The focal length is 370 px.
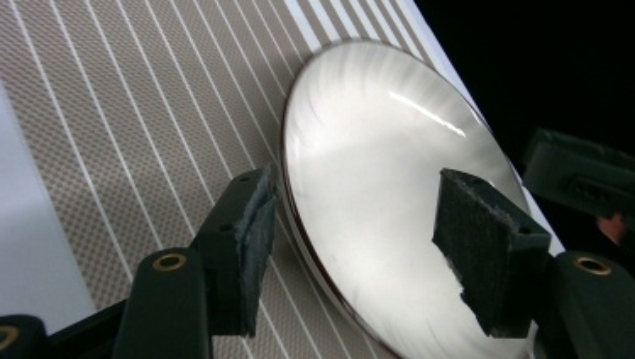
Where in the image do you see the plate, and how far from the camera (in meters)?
[371, 124], 0.224 meters

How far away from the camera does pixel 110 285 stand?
0.400 feet

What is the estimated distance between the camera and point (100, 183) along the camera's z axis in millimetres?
132

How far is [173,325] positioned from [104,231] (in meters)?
0.09

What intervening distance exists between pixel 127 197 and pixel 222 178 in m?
0.04

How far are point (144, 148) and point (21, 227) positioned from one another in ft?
0.16

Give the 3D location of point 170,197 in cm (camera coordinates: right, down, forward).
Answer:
(-5.7, 0.7, 14.4)

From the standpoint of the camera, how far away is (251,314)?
0.08m

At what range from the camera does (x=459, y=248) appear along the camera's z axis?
0.09m

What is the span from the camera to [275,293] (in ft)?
0.50

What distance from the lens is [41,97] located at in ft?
0.43

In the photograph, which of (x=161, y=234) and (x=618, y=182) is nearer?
(x=161, y=234)

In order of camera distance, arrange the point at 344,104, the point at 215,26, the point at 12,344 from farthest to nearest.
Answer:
the point at 344,104 → the point at 215,26 → the point at 12,344

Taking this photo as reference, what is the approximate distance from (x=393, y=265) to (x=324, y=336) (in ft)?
0.18

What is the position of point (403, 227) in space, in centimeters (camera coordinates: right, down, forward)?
(4.9, 2.7, 20.7)

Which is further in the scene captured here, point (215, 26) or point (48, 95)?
point (215, 26)

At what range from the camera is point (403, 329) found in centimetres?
16.9

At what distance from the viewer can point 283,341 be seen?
0.481 ft
